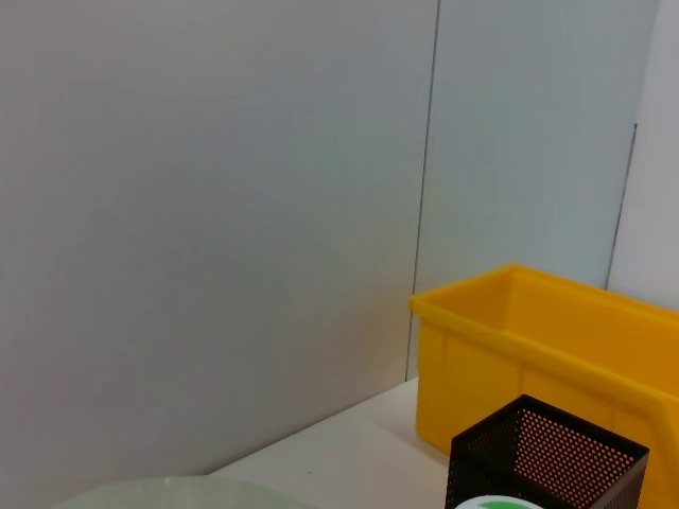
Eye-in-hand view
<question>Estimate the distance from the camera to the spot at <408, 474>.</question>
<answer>~0.476 m</answer>
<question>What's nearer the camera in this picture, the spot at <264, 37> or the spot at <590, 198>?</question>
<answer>The spot at <264, 37></answer>
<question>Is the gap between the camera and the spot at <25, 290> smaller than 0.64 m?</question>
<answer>Yes</answer>
